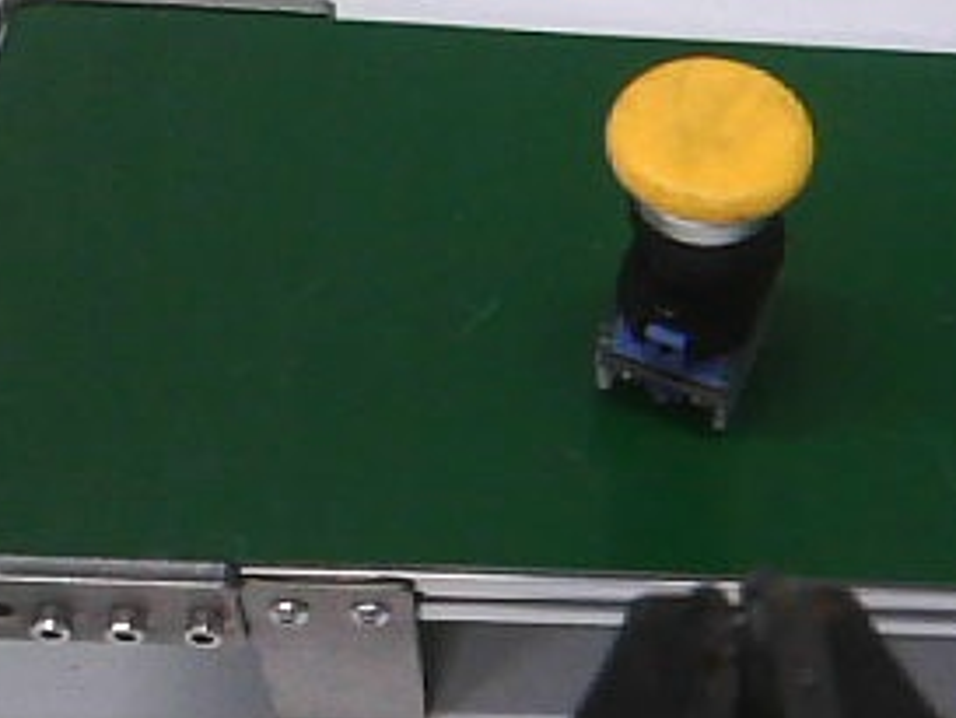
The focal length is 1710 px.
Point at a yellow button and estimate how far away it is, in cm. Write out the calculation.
Location: (709, 141)
Edges: (607, 140), (814, 140)
Size in pixels = 814 − 607 = 207 px
True size ≈ 3.8 cm
Distance from the camera = focal length × true size / size in pixels = 1710 × 3.8 / 207 = 31.4 cm
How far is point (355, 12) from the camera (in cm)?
51.4
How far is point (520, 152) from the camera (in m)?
0.400
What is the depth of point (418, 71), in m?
0.411
